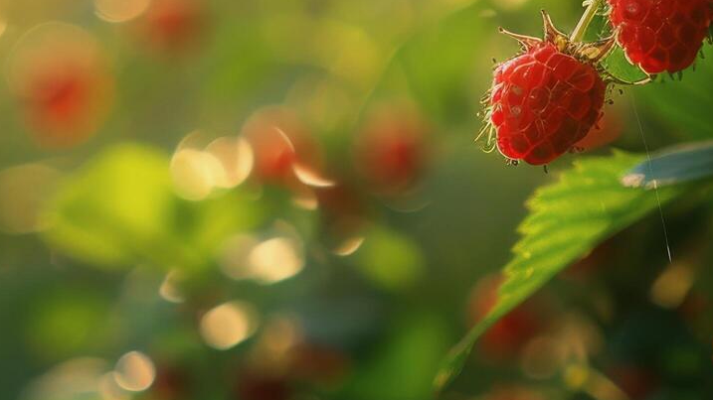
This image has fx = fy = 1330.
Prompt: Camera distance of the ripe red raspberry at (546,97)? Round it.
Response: ~8 inches

